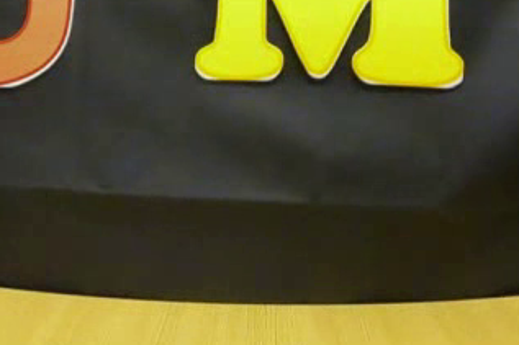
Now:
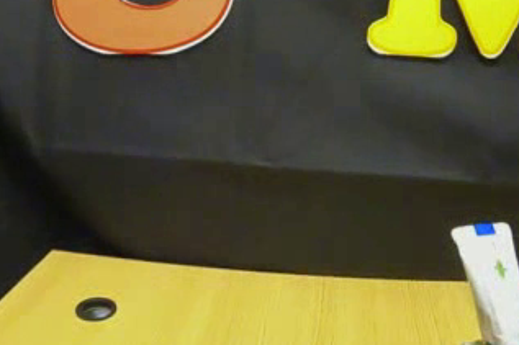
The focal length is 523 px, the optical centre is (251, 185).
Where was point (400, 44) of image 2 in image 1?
[227, 69]
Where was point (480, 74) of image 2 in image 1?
[310, 94]
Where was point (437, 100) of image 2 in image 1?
[267, 122]
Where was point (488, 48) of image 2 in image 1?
[316, 68]
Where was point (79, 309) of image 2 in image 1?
out of view
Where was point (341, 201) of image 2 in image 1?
[175, 225]
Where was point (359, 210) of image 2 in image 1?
[193, 232]
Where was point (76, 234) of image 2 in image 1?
out of view
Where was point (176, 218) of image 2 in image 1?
[22, 244]
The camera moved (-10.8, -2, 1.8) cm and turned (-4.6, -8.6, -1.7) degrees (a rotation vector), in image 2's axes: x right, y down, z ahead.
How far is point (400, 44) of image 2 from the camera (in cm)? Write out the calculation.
Match in image 1: (227, 69)
Lens distortion: too large to triangulate
Estimated depth ~ 57.7 cm
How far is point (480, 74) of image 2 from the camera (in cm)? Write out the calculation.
Match in image 1: (310, 94)
Lens distortion: too large to triangulate
Estimated depth ~ 57.1 cm
